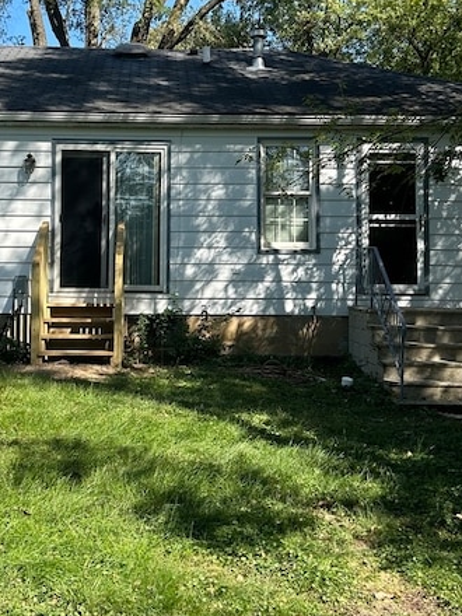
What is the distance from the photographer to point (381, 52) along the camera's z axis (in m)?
19.6

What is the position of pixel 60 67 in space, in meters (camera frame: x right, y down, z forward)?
(-2.60, -3.68, 11.62)

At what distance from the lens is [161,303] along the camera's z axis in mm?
10085

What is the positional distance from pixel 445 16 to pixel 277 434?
1303 centimetres

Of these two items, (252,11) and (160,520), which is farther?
(252,11)

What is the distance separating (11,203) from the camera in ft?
32.2

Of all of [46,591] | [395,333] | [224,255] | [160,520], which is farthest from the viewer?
[224,255]

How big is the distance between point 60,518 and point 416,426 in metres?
3.87

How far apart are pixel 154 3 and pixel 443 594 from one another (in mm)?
19294

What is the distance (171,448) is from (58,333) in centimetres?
423

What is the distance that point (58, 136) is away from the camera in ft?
32.3

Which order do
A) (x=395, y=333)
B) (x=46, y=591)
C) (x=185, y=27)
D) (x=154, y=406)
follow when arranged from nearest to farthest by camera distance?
(x=46, y=591) < (x=154, y=406) < (x=395, y=333) < (x=185, y=27)

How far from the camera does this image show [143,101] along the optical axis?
10.1m

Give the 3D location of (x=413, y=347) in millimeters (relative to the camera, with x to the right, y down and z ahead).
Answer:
(1890, 397, 8458)

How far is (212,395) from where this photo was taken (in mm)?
7644

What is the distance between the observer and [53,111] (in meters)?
9.64

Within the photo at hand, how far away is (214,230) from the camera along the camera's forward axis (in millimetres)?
10114

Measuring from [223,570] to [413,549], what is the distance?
3.44 feet

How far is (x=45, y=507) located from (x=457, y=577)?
2021 millimetres

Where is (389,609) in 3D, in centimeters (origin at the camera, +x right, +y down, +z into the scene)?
(65, 124, 346)

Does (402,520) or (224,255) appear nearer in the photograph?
(402,520)

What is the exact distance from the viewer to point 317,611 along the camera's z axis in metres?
3.38

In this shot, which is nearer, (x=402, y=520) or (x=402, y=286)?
(x=402, y=520)
